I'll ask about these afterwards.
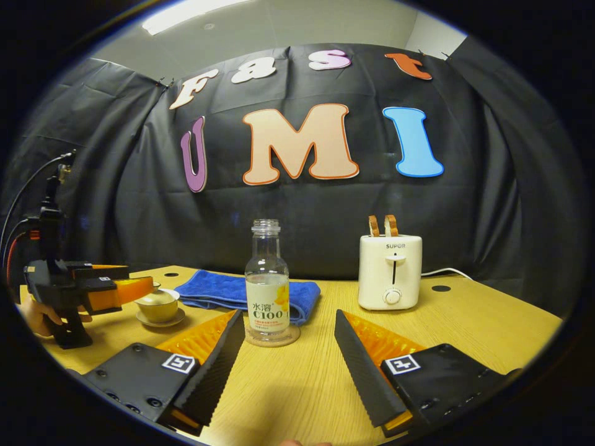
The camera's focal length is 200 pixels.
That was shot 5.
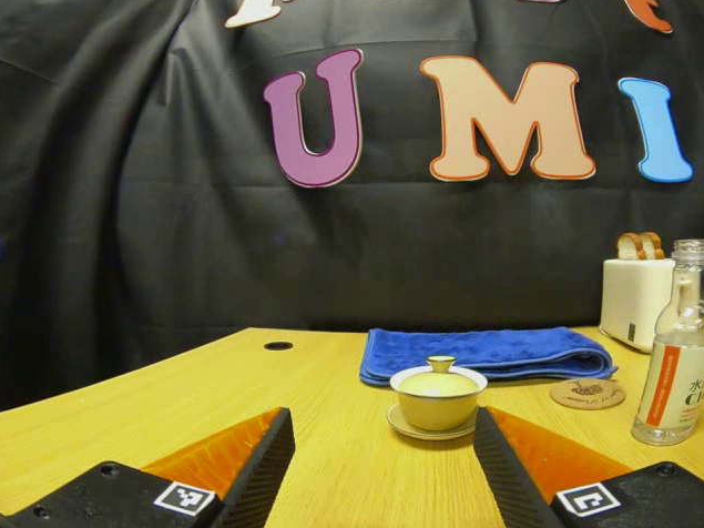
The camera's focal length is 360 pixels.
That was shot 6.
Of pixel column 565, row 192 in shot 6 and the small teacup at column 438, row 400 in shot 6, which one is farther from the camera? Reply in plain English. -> It's pixel column 565, row 192 in shot 6.
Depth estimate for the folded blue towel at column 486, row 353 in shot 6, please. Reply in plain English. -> Estimated at 41.9 centimetres.
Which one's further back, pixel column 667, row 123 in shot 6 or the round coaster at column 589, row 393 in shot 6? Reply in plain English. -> Pixel column 667, row 123 in shot 6, by depth.
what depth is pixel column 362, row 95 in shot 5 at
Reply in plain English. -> About 53.9 centimetres.
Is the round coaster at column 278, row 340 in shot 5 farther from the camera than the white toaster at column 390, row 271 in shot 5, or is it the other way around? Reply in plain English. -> Looks like the white toaster.
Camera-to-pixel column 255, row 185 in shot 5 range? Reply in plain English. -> Its depth is about 63.3 centimetres.
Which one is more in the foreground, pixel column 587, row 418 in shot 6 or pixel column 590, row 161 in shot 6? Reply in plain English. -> It looks like pixel column 587, row 418 in shot 6 is nearer.
